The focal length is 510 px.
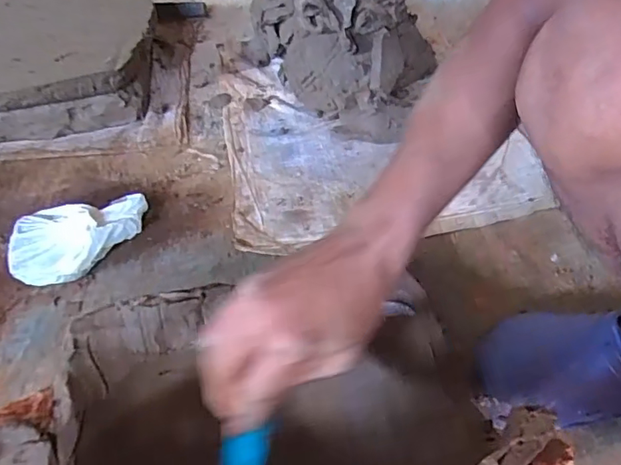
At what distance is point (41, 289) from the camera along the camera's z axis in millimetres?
615

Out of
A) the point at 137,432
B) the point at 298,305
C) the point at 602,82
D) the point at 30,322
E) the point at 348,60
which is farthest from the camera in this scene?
the point at 348,60

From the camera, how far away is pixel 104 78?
0.746m

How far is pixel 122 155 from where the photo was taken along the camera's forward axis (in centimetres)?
76.6

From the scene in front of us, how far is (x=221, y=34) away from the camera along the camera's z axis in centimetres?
99.8

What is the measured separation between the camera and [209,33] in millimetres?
1012

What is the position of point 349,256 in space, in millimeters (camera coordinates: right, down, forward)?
(27, 14, 341)

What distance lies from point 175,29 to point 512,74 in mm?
847

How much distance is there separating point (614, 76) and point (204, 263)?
532mm

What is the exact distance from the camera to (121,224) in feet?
1.983

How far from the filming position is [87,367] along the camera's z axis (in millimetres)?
406

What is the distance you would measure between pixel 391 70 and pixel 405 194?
0.431 m

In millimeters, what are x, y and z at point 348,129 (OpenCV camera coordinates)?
(61, -162, 779)

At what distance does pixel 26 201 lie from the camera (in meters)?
0.720

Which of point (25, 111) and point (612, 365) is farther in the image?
point (25, 111)

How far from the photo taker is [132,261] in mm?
639

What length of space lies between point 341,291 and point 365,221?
0.177 feet

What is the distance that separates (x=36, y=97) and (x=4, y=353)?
0.366 meters

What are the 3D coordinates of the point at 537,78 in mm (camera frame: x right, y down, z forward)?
(95, -65, 197)

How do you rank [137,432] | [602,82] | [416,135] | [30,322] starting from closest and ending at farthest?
1. [602,82]
2. [416,135]
3. [137,432]
4. [30,322]

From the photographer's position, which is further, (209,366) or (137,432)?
(137,432)

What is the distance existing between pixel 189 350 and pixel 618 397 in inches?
14.66

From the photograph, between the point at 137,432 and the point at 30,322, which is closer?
the point at 137,432
